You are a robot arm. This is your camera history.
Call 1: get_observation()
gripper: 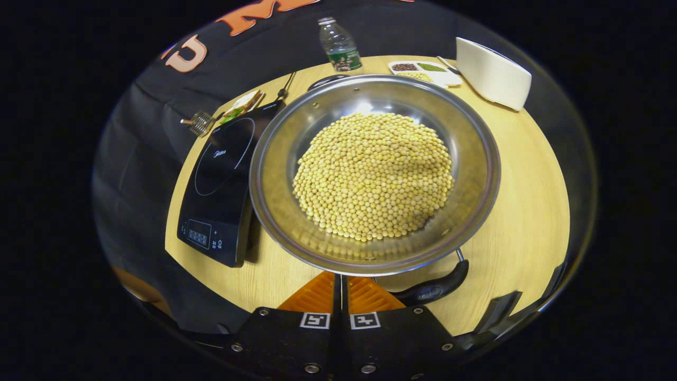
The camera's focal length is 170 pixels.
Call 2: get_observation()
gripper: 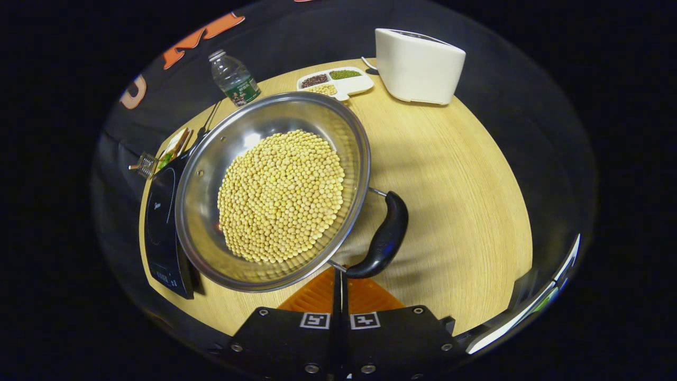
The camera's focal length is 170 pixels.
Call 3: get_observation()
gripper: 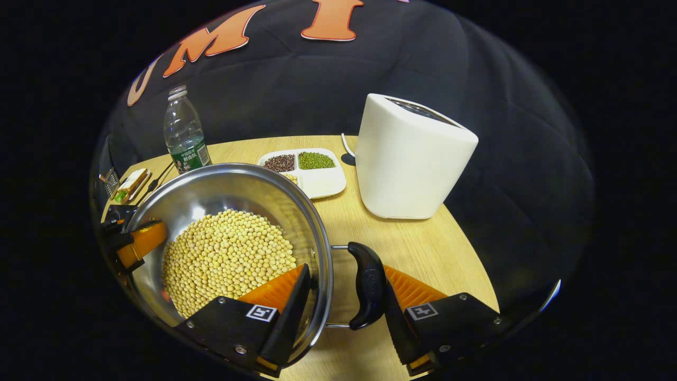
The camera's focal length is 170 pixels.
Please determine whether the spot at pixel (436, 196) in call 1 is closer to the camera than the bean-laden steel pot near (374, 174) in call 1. yes
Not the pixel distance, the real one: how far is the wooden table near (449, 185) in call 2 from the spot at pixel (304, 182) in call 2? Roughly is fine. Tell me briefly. They're about 18 centimetres apart.
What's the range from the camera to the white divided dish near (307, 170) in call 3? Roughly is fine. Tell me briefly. It's about 29 centimetres away.
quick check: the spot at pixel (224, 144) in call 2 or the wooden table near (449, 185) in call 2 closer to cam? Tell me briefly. It looks like the wooden table near (449, 185) in call 2 is nearer.
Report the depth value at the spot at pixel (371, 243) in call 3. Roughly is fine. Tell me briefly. Depth: 20 centimetres.
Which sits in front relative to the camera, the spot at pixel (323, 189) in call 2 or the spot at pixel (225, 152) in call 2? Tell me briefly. Should be the spot at pixel (323, 189) in call 2.
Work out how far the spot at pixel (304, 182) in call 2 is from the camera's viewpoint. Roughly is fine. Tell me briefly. The depth is 19 centimetres.
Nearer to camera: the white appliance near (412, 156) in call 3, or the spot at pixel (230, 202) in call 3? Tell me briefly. It looks like the white appliance near (412, 156) in call 3 is nearer.
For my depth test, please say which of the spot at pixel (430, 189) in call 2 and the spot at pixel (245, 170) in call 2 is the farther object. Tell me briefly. The spot at pixel (245, 170) in call 2 sits farther back.
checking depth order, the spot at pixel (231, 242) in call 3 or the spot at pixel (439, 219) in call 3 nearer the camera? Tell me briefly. The spot at pixel (231, 242) in call 3.
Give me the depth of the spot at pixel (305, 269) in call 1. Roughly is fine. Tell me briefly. Maybe 19 centimetres.
